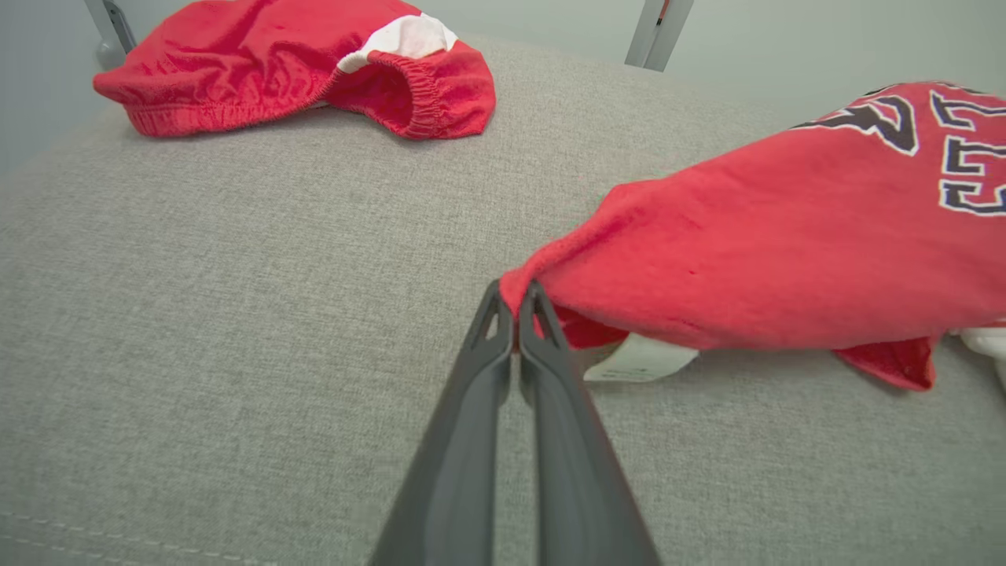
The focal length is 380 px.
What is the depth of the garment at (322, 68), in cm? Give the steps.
True span ~ 21.0 cm
Opposite edges: (120, 66), (488, 70)
Span in the image = sqrt((488 - 120)**2 + (70 - 66)**2) = 368 px
Depth = focal length * true span / span in the image = 380 * 21.0 / 368 = 21.7 cm
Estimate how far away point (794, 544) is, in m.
0.13
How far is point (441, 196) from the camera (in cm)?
20.0
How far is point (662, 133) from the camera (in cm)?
27.8
